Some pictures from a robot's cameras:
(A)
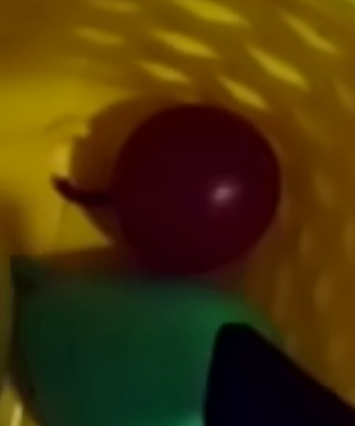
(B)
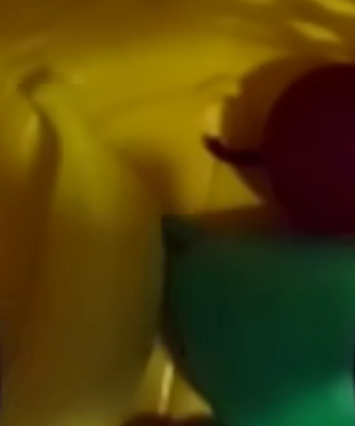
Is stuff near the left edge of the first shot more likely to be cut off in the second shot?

No.

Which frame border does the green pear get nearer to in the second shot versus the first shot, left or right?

Right.

